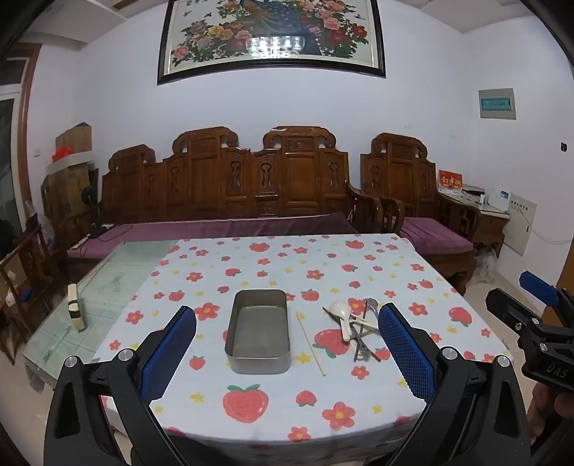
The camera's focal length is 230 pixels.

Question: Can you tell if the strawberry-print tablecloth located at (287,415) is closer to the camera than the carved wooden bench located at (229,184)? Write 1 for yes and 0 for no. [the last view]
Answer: 1

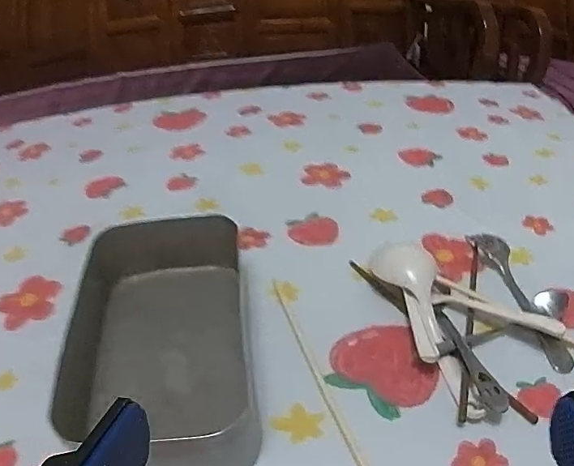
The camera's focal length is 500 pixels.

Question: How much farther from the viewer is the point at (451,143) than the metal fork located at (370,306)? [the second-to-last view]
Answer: Depth difference is 0.963m.

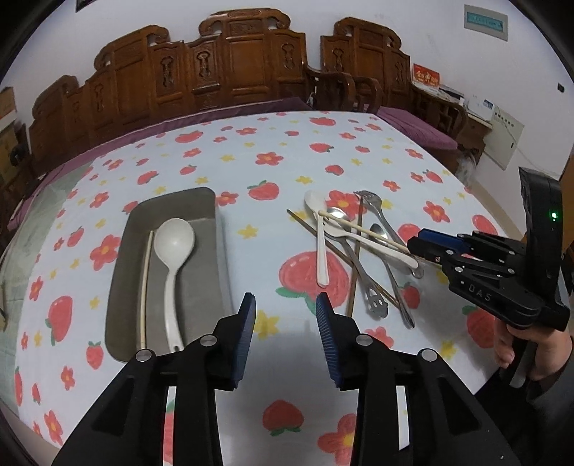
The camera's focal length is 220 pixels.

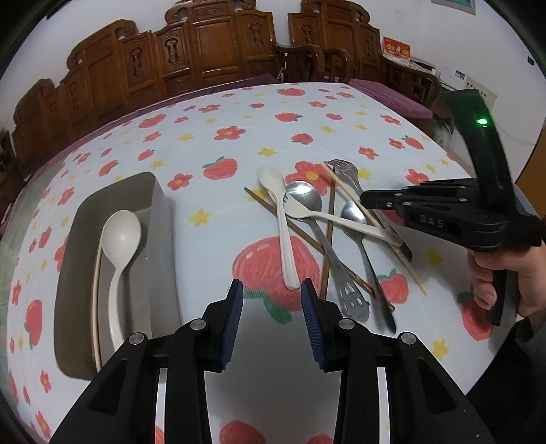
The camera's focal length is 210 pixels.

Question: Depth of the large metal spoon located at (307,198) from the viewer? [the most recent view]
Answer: I'd estimate 0.223m.

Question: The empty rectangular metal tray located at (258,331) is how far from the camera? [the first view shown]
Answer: Roughly 0.473m from the viewpoint.

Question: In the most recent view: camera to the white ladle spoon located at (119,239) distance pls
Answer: 0.187m or so.

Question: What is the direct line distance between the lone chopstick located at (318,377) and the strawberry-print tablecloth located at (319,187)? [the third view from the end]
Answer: Close to 0.259m.

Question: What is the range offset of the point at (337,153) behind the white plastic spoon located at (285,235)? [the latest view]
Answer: My estimate is 0.092m.

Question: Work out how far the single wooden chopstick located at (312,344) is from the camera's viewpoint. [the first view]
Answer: 0.438m from the camera.

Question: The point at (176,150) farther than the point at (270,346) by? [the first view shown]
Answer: My estimate is 1.079m.

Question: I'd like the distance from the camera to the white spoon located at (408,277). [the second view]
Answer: Close to 0.376m.

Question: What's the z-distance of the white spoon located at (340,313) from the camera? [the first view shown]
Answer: I'd say 0.489m.

